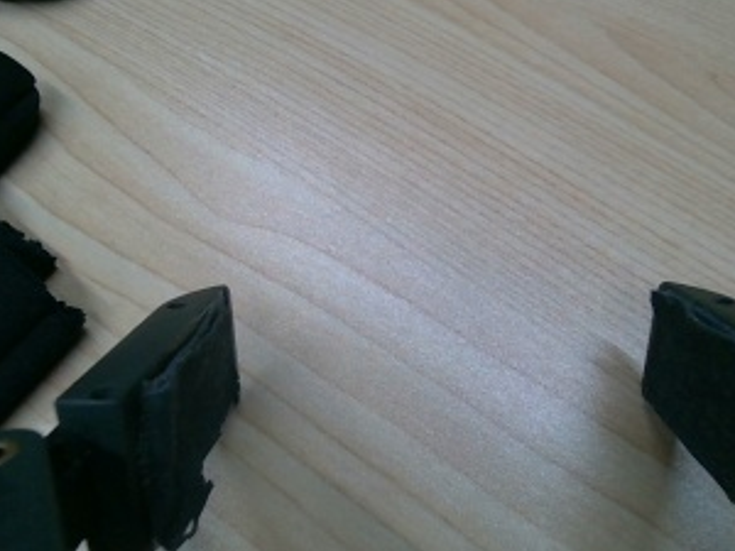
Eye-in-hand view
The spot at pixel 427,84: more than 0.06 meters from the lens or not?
yes

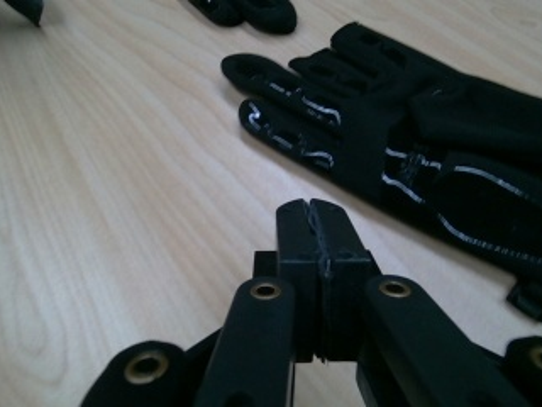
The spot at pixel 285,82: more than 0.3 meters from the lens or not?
no

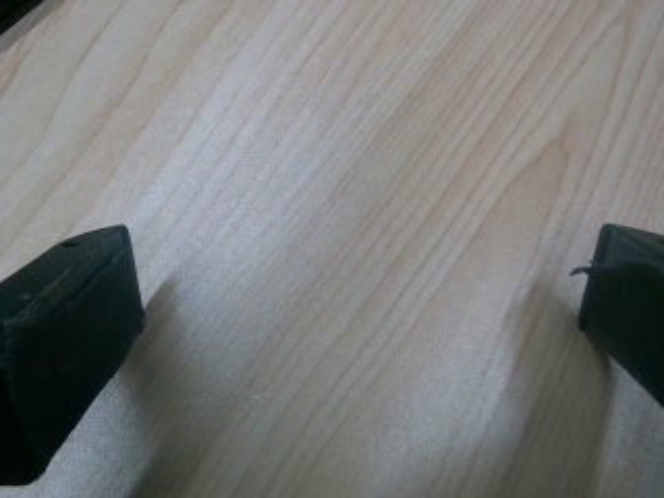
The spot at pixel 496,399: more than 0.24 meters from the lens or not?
no

